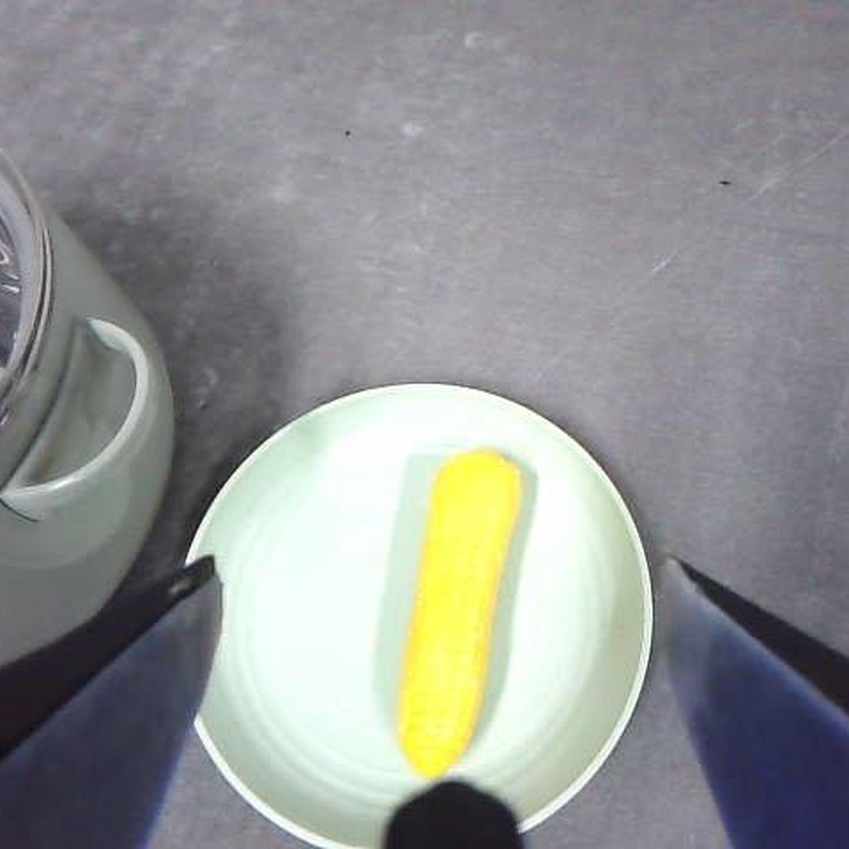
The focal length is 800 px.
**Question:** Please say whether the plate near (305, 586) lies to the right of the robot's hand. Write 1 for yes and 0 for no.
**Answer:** 0

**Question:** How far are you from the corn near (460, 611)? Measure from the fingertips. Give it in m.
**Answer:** approximately 0.190 metres

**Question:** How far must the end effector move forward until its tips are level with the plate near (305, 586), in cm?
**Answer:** approximately 19.6 centimetres

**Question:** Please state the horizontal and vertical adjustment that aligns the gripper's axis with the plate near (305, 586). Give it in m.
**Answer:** left: 0.061 metres and down: 0.129 metres

